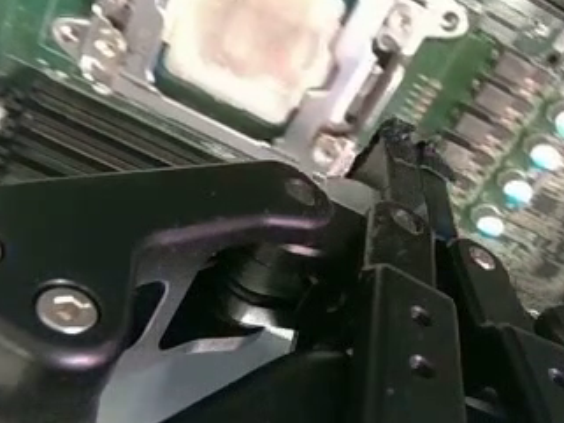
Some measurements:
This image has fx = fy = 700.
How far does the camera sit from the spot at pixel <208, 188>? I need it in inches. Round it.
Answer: 4 in
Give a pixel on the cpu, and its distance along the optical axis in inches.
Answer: <255, 21>, 7 in
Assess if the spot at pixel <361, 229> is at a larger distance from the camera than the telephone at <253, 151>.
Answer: I don't see the telephone anywhere in the frame.
